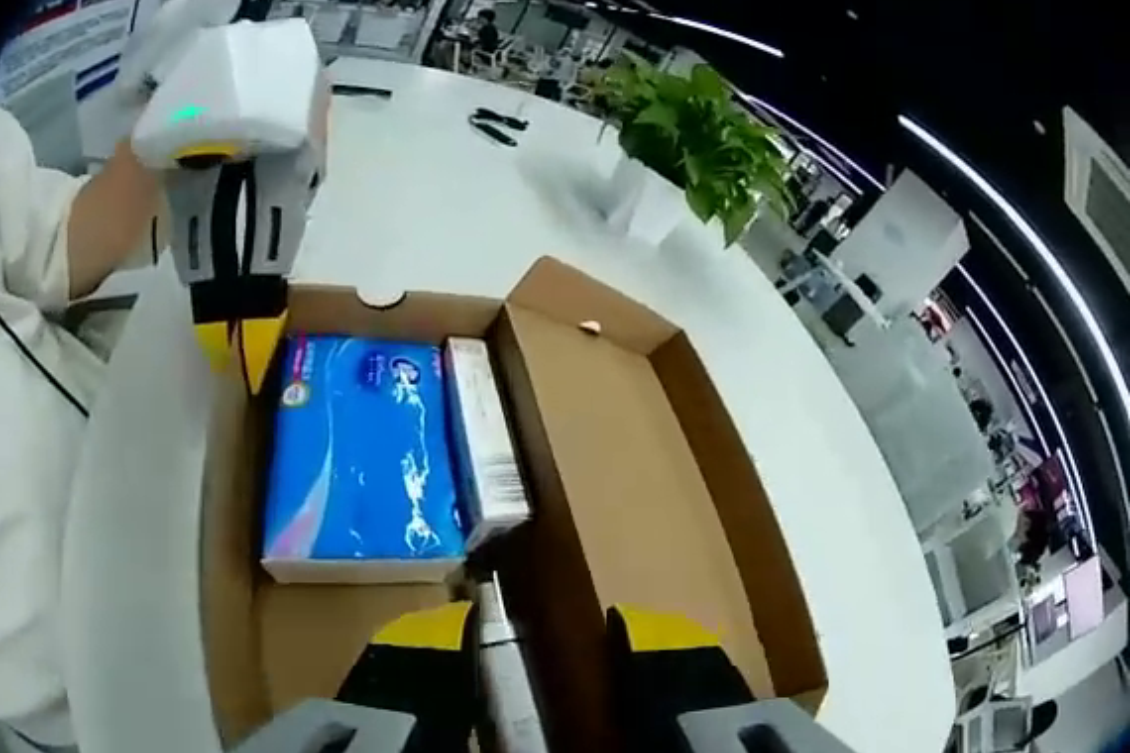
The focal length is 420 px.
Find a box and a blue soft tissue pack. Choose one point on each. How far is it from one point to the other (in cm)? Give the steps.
Box: at (488, 480), depth ≈ 20.5 cm
Blue soft tissue pack: at (361, 486), depth ≈ 18.3 cm
Difference in the image plane ≈ 5.8 cm
Depth difference = 20.5 − 18.3 = 2.2 cm
Distance = √(difference in the image plane² + depth difference²) = √(5.8² + 2.2²) = 6.2 cm
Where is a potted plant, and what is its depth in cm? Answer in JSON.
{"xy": [682, 125], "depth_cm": 46.5}
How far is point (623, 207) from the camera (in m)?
0.620
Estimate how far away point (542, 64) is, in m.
3.774
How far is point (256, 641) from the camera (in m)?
0.158
